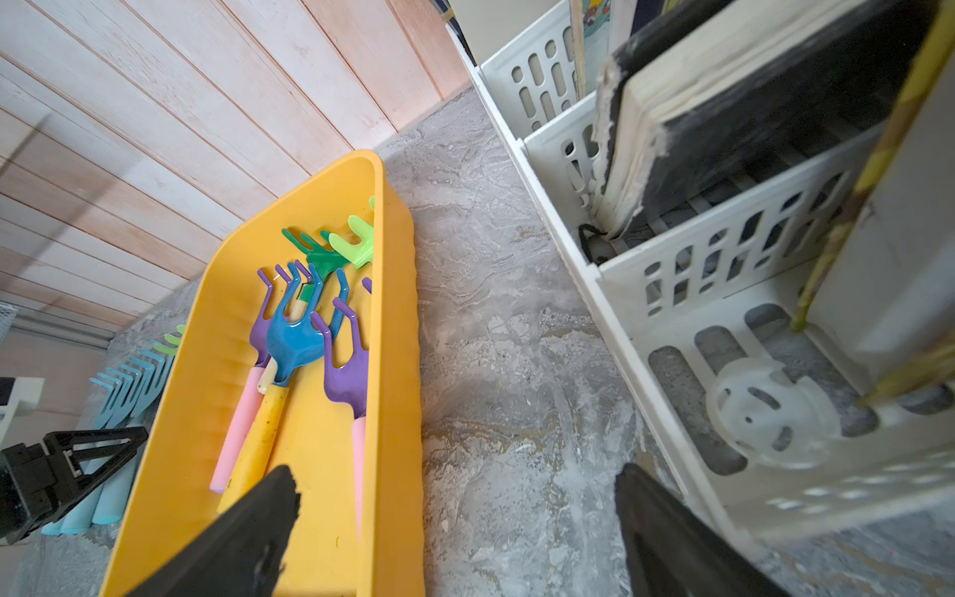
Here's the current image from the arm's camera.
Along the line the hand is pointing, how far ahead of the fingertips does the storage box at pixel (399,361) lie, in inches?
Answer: 4.3 inches.
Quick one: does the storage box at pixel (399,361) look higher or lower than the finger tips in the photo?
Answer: Higher.
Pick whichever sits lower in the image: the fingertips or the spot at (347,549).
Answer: The spot at (347,549).
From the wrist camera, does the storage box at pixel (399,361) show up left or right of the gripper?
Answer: Left.
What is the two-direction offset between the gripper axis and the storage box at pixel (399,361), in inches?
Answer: Left 1.6 inches; down 1.7 inches.
